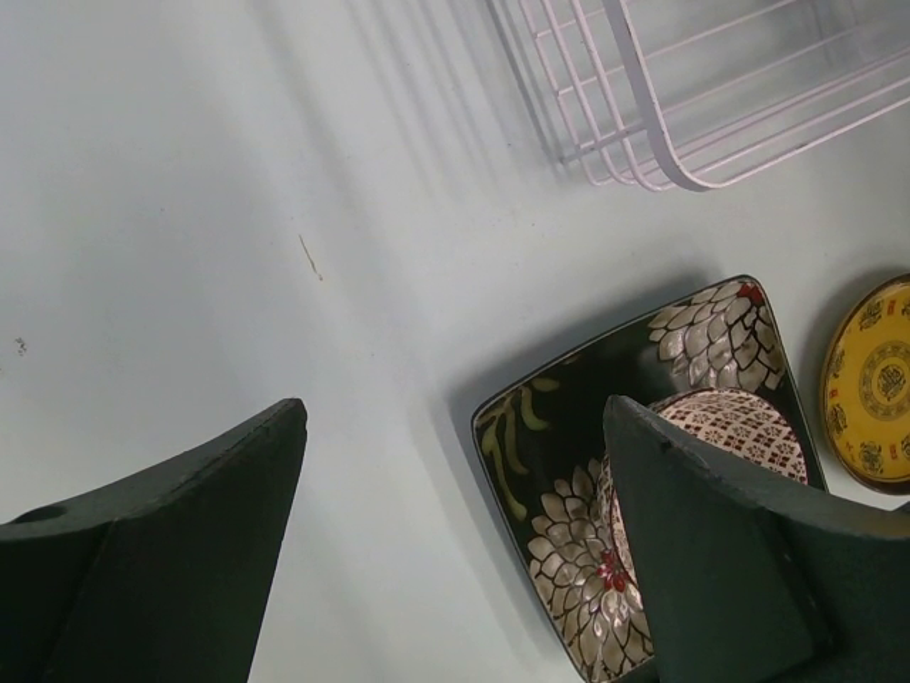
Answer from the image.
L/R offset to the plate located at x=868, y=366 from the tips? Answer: 0.278 m to the right
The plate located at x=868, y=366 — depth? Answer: 0.371 m
